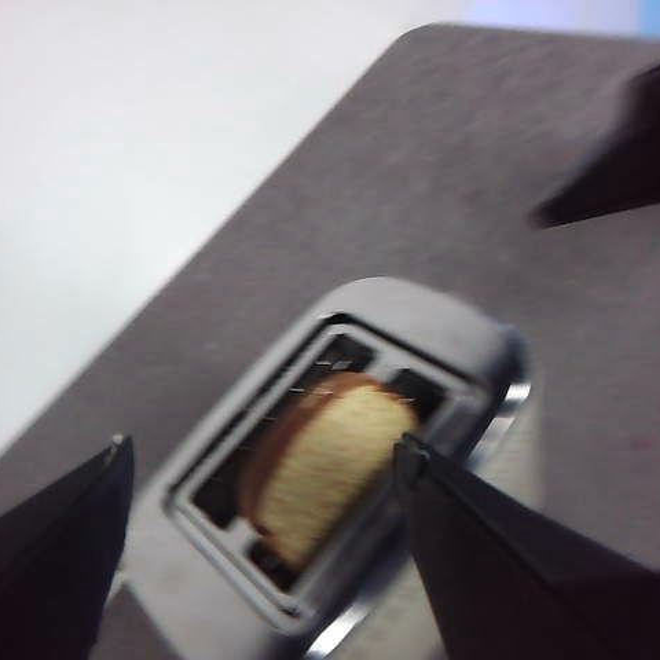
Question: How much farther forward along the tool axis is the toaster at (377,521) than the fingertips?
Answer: 15.4 centimetres

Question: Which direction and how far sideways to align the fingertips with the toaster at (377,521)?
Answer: right 5.8 centimetres

